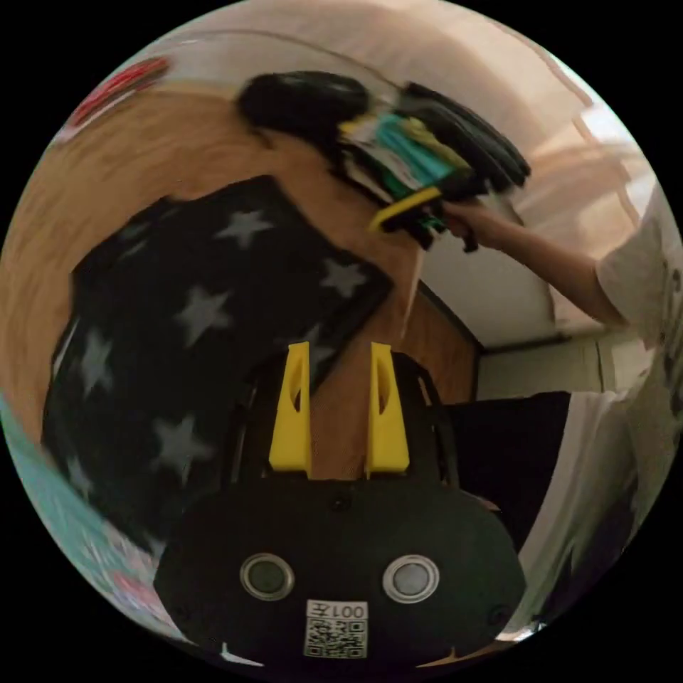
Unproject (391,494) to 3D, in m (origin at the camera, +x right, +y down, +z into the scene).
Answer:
(0.014, 0.042, 0.048)

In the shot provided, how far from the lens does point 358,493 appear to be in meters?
0.049

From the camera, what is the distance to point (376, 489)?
0.050 meters

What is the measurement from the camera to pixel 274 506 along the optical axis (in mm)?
44

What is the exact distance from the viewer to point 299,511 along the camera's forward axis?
0.143 feet

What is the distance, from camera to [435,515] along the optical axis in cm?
4.1

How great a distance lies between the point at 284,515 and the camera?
1.67 inches

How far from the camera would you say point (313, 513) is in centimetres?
4.3

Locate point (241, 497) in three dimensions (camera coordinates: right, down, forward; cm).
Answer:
(-3.0, 4.4, 4.5)

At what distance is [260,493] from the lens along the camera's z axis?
1.87 inches

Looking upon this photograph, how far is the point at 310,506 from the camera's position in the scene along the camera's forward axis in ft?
0.148
